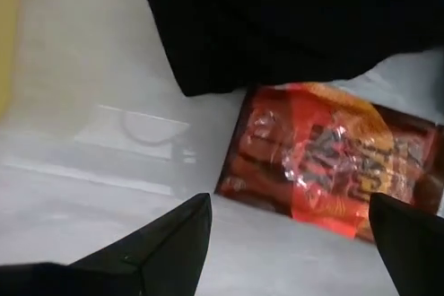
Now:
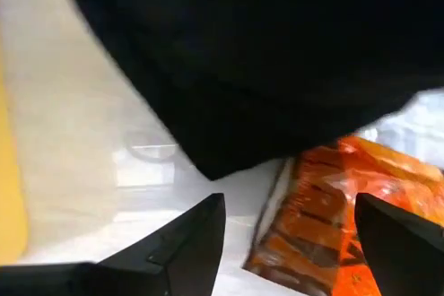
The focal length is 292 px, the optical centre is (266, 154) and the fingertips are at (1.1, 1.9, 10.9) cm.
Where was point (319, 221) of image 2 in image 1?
[273, 146]
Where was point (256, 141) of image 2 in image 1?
[238, 69]
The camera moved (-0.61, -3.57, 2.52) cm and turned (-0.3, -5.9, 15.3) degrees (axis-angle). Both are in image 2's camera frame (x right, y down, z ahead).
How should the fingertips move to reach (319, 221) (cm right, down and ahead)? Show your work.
Match in image 1: (273, 146)
Lens distortion: small
With the camera's turn undone = (273, 146) rotated by (0.3, 5.9, -15.3) degrees = (300, 139)
Shift in y = 139 - 221 = -82 px
Pixels from centre = 139 - 154 = -15 px
Depth = (focal length * move down - pixels from centre * move ahead) / shift = (292 * (-3.57) - (-15) * 2.52) / (-82) = (-1042.44 - (-37.8)) / (-82) = -1004.64 / (-82) = 12.3 cm
Right of the camera = (x - centre x) * depth / focal length = (319 - 266) * 12.3 / 292 = 2.2 cm
Down from the camera = (y - centre y) * depth / focal length = (221 - 154) * 12.3 / 292 = 2.8 cm
From the fingertips = (right, down, depth) - fingertips = (2.2, 2.8, 12.3) - (1.1, 1.9, 10.9) = (1.1, 0.9, 1.4) cm
Would closing now pinch that exact spot? maybe
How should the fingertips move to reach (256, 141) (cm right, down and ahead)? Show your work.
Match in image 1: (238, 69)
Lens distortion: small
With the camera's turn undone = (238, 69) rotated by (0.3, 5.9, -15.3) degrees = (246, 74)
Shift in y = 74 - 141 = -67 px
Pixels from centre = 74 - 154 = -80 px
Depth = (focal length * move down - pixels from centre * move ahead) / shift = (292 * (-3.57) - (-80) * 2.52) / (-67) = (-1042.44 - (-201.6)) / (-67) = -840.84 / (-67) = 12.5 cm
Right of the camera = (x - centre x) * depth / focal length = (256 - 266) * 12.5 / 292 = -0.4 cm
Down from the camera = (y - centre y) * depth / focal length = (141 - 154) * 12.5 / 292 = -0.6 cm
From the fingertips = (right, down, depth) - fingertips = (-0.4, -0.6, 12.5) - (1.1, 1.9, 10.9) = (-1.5, -2.5, 1.6) cm
Would closing now pinch that exact spot? no
